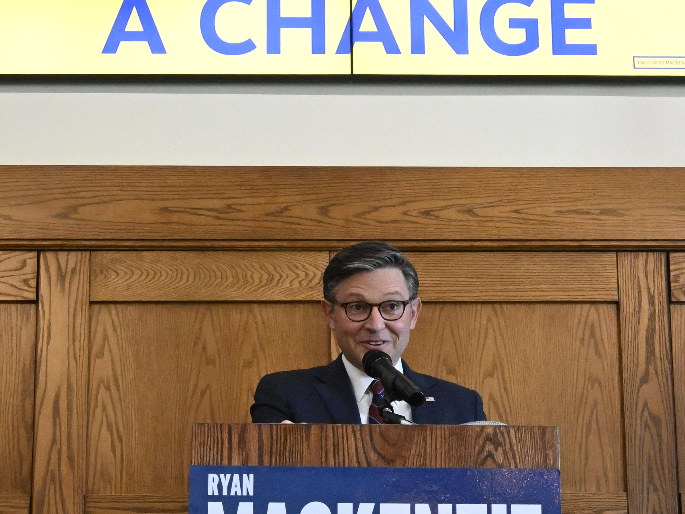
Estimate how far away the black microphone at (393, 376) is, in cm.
223.8
